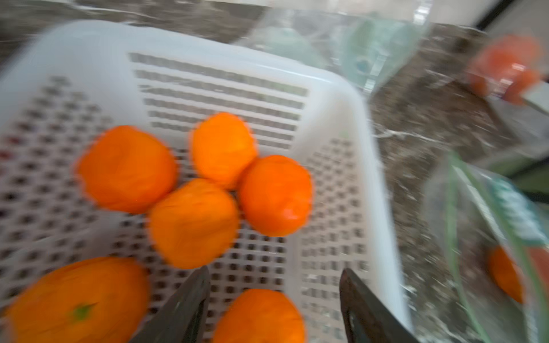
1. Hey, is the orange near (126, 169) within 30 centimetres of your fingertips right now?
Yes
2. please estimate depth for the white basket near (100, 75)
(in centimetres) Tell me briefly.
It's about 16.8 centimetres away.
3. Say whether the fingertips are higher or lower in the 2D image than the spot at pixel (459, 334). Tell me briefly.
The fingertips are higher in the 2D image.
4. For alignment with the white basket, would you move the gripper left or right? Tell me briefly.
The answer is left.
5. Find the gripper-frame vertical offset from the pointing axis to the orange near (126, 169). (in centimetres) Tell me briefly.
You'd move 2.2 centimetres up.
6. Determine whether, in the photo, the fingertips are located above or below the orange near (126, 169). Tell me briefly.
The fingertips appear below the orange near (126, 169) in the photo.
